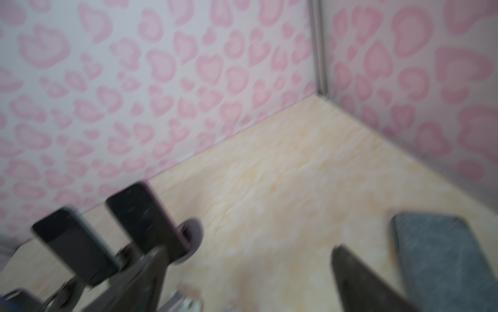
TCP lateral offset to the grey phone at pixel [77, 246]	Left: 11.7 in.
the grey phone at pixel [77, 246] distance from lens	12.1 in.
